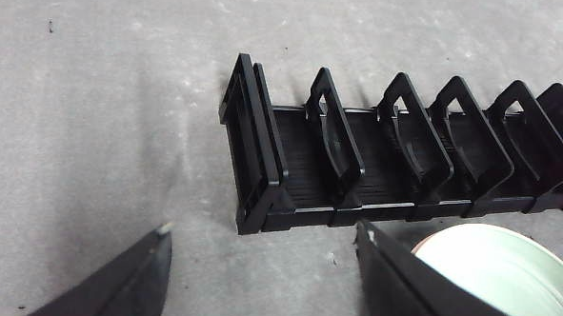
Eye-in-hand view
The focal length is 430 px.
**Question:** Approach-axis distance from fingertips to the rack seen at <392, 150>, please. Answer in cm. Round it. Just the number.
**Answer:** 28

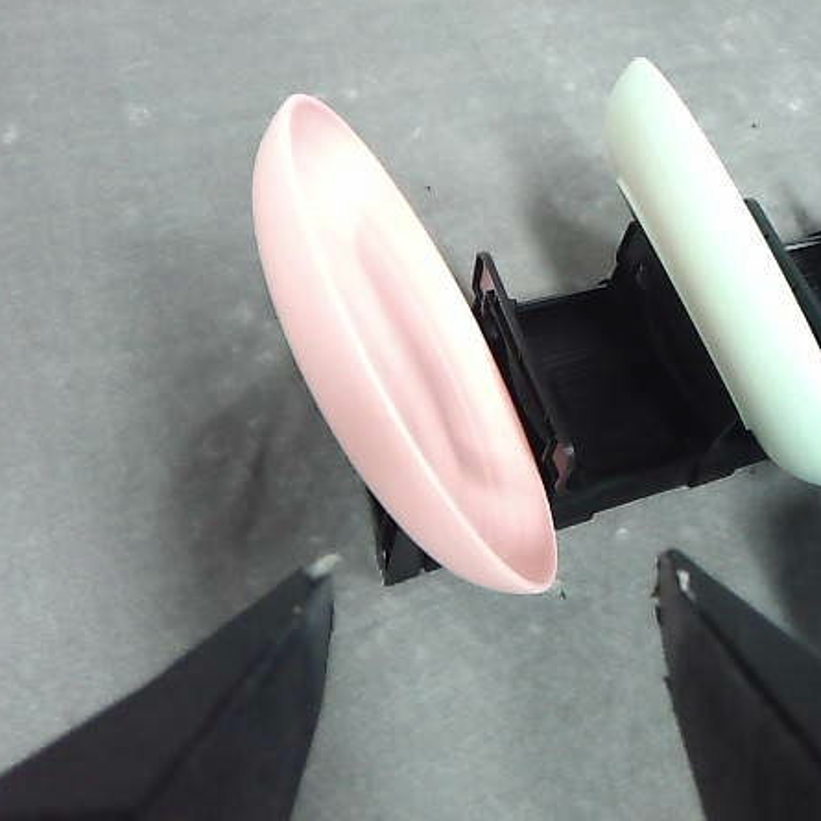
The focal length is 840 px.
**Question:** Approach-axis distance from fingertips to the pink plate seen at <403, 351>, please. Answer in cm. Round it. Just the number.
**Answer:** 24

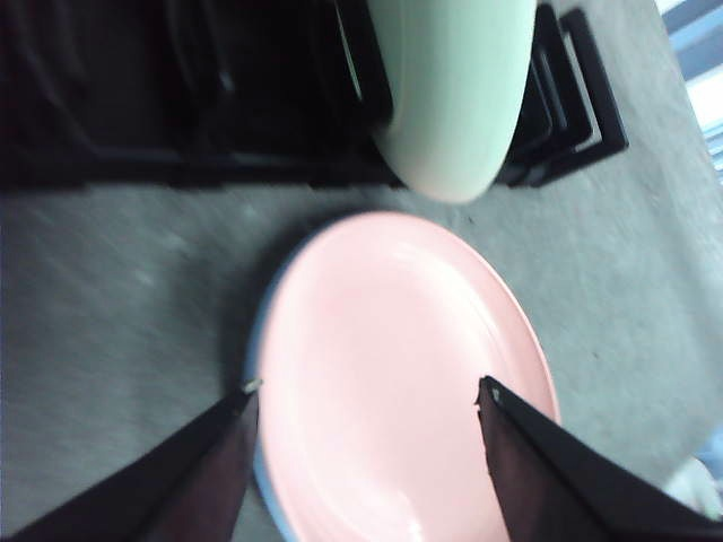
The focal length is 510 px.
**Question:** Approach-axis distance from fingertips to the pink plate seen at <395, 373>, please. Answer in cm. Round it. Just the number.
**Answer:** 15

